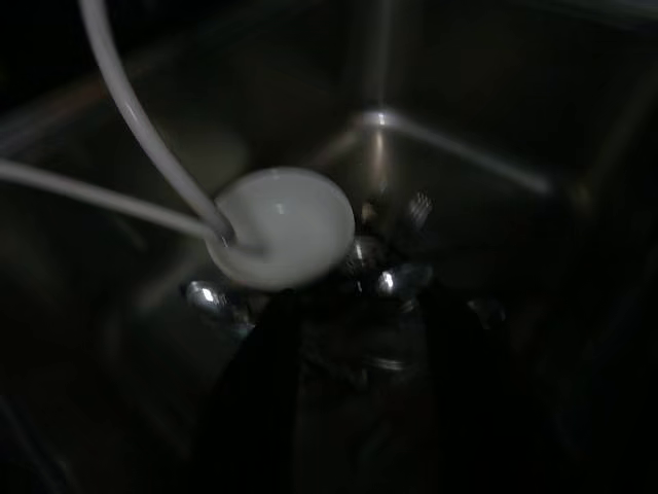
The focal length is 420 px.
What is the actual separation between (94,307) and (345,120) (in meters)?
0.31

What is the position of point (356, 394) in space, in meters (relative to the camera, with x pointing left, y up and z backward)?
(-0.015, -0.095, -0.268)

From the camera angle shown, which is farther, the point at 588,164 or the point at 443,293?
the point at 588,164

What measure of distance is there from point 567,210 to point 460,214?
0.326 ft

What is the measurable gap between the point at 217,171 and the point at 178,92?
8.6cm

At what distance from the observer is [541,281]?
1.135 ft

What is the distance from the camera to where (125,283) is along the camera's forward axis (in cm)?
34.3

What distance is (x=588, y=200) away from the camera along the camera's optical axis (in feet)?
1.27

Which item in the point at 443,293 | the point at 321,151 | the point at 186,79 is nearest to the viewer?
the point at 443,293

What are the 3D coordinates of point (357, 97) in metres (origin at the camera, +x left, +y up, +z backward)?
(-0.027, 0.165, -0.464)

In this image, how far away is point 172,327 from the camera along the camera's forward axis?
338 mm

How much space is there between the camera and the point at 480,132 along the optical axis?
0.44 meters

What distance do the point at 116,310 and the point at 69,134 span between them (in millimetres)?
146

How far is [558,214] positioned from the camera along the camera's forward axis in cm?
39.2

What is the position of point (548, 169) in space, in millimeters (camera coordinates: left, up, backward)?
(-212, 75, -410)

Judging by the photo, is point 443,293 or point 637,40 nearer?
point 443,293

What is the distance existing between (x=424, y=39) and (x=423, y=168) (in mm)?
129

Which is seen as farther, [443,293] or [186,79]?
[186,79]

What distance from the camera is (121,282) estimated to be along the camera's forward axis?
341mm

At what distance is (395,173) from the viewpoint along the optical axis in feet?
1.43

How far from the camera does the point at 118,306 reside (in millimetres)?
340

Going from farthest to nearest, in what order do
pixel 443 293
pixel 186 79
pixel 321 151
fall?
pixel 321 151 > pixel 186 79 > pixel 443 293

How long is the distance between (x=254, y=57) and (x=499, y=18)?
0.705 ft
